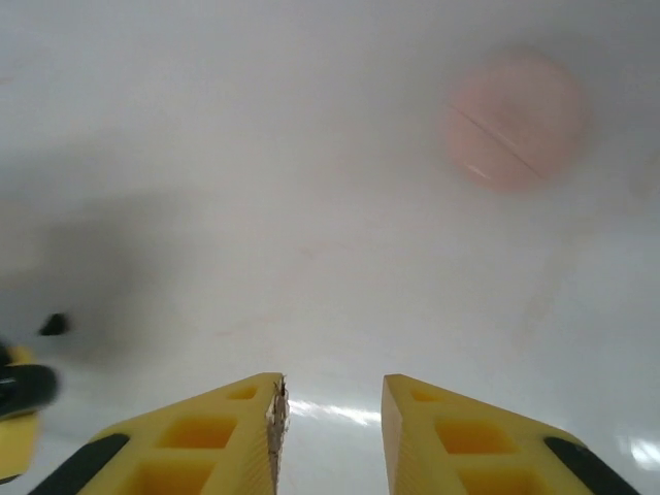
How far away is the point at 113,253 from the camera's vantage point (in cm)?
27.3

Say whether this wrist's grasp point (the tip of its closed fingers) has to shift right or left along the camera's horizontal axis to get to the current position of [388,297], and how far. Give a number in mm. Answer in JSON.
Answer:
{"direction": "right", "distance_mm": 27}

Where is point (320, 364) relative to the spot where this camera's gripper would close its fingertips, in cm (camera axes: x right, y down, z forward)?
(-0.5, 2.7, 11.6)

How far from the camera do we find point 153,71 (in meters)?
0.243

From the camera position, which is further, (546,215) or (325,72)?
(325,72)

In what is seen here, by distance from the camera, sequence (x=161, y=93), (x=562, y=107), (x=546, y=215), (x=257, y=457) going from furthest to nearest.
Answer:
(x=161, y=93) → (x=546, y=215) → (x=562, y=107) → (x=257, y=457)

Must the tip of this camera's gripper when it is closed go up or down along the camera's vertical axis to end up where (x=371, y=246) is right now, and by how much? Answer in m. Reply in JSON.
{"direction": "up", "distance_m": 0.034}

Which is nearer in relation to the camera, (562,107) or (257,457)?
(257,457)

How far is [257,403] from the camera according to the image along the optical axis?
0.244ft

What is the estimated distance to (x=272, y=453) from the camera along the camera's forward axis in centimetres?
7.9

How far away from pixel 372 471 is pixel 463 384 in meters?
0.068

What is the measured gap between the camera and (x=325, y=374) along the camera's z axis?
20.9 cm

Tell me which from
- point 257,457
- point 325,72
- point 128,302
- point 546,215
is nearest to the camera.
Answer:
point 257,457

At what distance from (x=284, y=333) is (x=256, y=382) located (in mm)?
135

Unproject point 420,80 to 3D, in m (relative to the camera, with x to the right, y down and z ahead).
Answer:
(0.041, -0.072, 0.175)

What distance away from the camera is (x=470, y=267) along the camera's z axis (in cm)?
17.3

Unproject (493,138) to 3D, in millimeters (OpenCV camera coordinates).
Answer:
(61, -39, 147)

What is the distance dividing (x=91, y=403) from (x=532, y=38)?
0.353 m

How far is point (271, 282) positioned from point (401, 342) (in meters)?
0.076

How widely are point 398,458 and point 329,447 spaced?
0.500 ft

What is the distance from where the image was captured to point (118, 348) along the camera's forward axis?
0.915 ft

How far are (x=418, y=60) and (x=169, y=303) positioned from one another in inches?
7.79

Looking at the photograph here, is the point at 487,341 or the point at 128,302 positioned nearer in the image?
the point at 487,341

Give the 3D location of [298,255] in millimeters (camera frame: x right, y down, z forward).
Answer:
(-15, 5, 210)

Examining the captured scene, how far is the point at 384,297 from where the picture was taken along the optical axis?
0.191 meters

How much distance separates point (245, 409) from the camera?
72 millimetres

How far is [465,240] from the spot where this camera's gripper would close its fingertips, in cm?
10.5
